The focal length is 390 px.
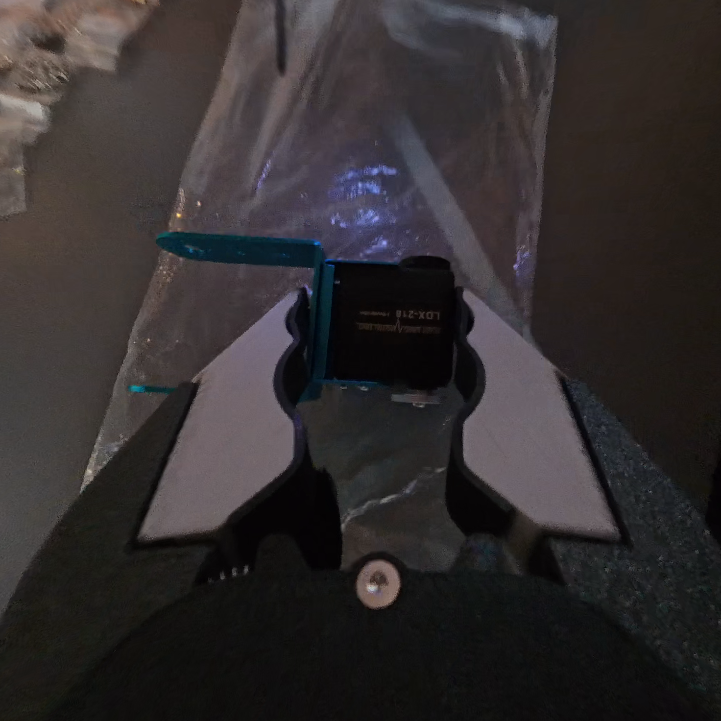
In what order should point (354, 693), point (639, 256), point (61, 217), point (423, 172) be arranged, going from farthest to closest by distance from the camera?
point (61, 217)
point (423, 172)
point (639, 256)
point (354, 693)

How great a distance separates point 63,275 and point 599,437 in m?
0.238

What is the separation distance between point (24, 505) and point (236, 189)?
0.169 meters

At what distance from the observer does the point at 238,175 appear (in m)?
0.196

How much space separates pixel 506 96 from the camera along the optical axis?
180mm

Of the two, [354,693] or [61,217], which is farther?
[61,217]

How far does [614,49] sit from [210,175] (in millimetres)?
211

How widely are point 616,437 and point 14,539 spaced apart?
23.0cm

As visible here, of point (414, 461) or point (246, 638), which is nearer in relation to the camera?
point (246, 638)

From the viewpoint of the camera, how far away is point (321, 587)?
54 millimetres

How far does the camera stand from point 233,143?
0.200 meters

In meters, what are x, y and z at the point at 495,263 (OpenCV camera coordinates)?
(0.060, -0.043, 0.167)

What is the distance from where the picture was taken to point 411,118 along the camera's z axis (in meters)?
0.186

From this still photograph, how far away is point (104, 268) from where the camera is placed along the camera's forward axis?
0.654ft

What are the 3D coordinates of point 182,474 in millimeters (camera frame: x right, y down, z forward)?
(-31, 20, 74)

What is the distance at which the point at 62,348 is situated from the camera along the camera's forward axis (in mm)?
195

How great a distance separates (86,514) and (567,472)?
81 mm

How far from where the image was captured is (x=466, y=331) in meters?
0.114

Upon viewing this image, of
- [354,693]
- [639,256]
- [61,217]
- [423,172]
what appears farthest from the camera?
[61,217]

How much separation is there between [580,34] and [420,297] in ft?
0.575

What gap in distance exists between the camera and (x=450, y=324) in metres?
0.131

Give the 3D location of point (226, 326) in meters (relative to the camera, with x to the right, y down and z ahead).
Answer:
(-0.060, -0.017, 0.183)
